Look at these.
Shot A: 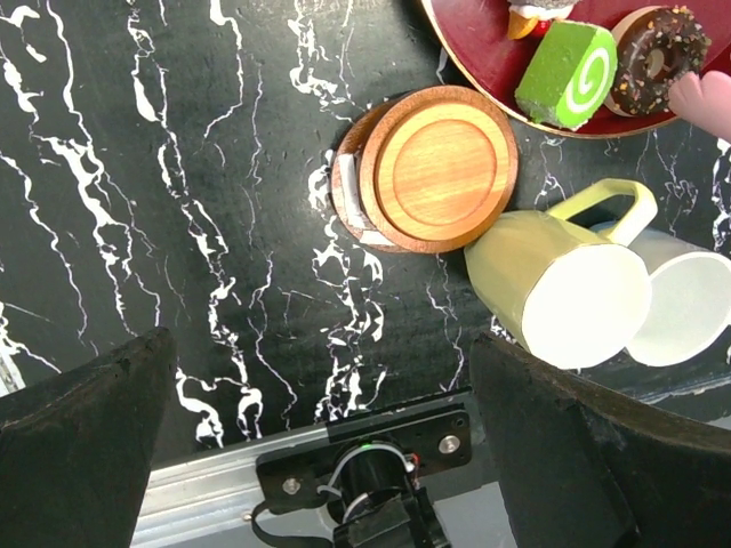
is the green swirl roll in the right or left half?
right
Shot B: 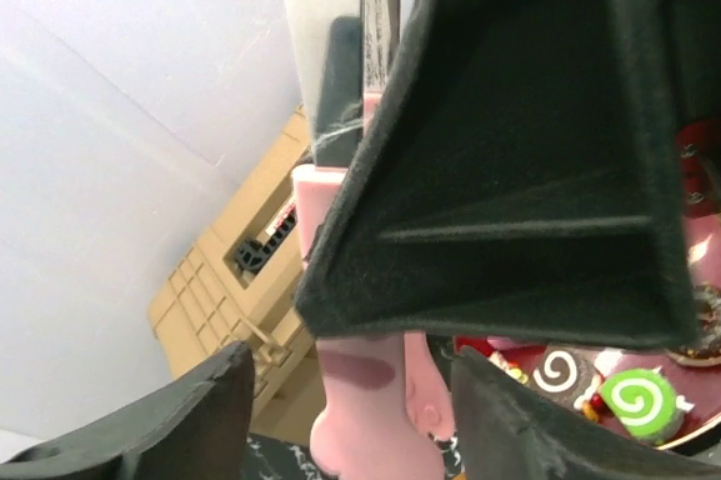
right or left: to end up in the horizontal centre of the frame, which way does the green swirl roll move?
left
